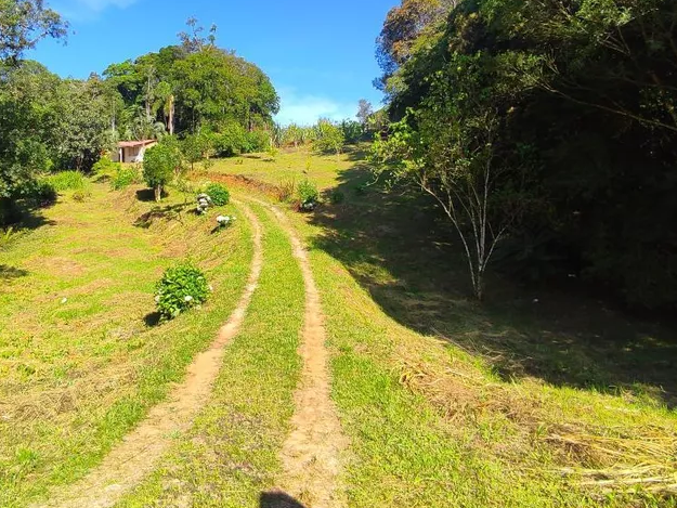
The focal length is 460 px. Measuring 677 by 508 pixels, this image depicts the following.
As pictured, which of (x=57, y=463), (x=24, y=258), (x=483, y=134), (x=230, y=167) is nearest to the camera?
(x=57, y=463)

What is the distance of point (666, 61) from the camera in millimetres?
11788

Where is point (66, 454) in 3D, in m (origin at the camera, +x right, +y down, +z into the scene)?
(-3.29, 2.39, 5.41)

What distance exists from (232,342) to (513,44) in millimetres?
14236

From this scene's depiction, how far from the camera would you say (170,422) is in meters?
6.45

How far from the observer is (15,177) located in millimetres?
23396

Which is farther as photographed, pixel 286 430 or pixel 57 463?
pixel 286 430

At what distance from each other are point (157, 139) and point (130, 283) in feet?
149

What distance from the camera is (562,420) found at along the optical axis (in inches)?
264

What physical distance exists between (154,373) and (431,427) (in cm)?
473

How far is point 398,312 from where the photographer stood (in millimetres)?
13809

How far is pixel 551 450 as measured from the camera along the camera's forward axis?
19.3 feet

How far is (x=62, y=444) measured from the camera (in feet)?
18.4

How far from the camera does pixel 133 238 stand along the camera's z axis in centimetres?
2574

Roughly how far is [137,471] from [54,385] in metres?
3.71

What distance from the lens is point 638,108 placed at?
13.7m

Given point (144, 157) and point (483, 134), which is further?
point (144, 157)

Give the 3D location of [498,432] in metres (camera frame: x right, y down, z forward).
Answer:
(1.93, 2.19, 6.38)

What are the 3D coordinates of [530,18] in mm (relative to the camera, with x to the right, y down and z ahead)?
(4834, -6086, 12096)

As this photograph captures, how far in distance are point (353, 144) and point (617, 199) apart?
148ft

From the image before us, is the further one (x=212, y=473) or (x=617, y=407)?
(x=617, y=407)

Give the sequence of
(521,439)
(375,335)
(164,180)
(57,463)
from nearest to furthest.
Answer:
(57,463)
(521,439)
(375,335)
(164,180)

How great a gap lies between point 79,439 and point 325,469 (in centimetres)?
315
